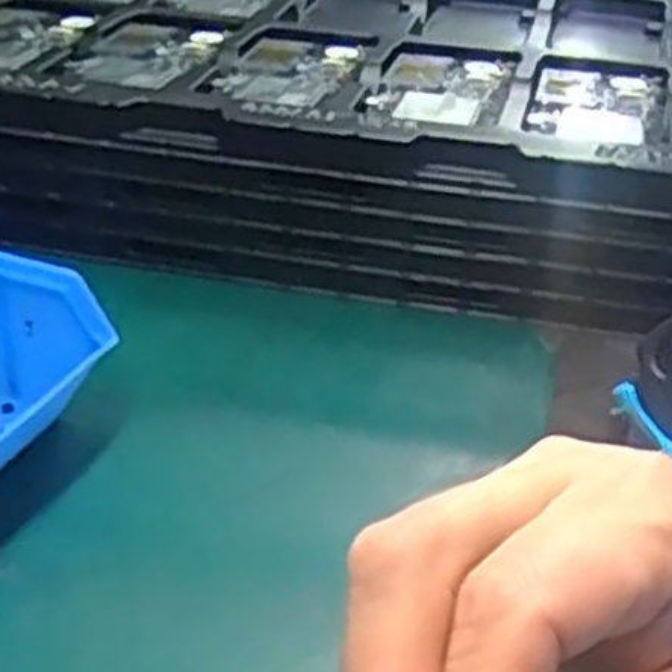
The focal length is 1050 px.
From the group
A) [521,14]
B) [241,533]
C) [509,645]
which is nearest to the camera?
[509,645]

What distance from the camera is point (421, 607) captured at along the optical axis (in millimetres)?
154

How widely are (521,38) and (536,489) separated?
21.83 inches

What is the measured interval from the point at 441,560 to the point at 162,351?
32.7 cm

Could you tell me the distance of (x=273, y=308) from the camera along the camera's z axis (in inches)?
19.99

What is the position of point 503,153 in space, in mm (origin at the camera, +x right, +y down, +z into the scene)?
(77, -83, 477)

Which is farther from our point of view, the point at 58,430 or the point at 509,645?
the point at 58,430

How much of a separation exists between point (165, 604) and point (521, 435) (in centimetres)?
16.3

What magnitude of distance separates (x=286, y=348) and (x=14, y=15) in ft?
0.969

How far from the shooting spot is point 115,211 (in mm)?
528

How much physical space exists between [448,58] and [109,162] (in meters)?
0.206

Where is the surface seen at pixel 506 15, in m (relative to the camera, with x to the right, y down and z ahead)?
(0.113, -0.212, 0.687)

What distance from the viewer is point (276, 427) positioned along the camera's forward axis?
0.439m

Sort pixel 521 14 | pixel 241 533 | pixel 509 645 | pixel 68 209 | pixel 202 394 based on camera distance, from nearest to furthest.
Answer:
pixel 509 645 < pixel 241 533 < pixel 202 394 < pixel 68 209 < pixel 521 14

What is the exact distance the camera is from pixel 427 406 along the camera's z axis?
0.452 metres

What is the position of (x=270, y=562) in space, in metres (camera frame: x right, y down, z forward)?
(-0.023, 0.079, 0.375)

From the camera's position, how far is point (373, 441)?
1.428ft

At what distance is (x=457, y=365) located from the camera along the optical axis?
0.472m

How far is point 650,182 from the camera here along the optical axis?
17.83 inches

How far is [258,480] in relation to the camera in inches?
16.17

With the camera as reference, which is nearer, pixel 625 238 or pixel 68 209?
pixel 625 238

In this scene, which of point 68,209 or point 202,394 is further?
point 68,209

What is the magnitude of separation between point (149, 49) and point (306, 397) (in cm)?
24.6
